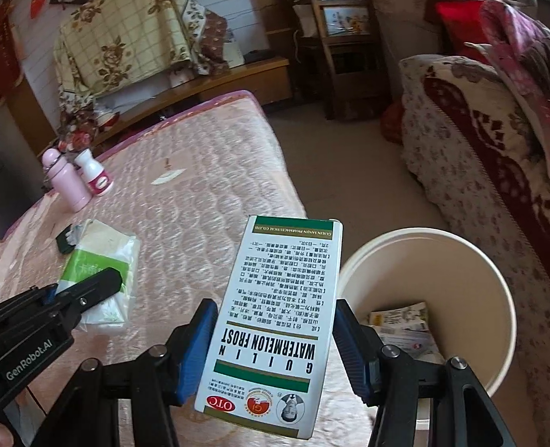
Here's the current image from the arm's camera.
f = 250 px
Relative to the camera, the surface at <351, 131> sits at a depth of 122.5 cm.
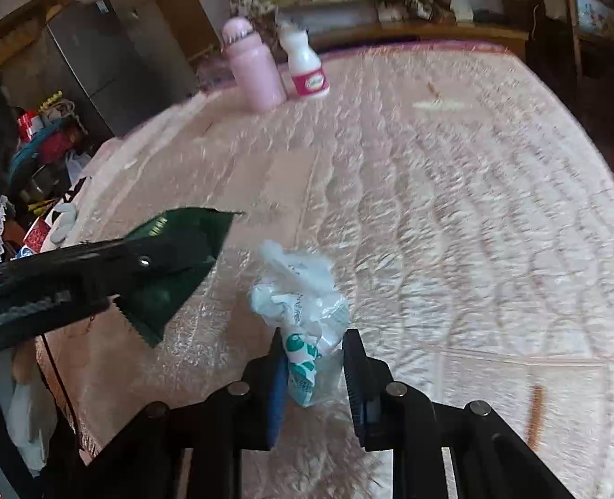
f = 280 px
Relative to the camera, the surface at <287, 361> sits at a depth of 9.9 cm.
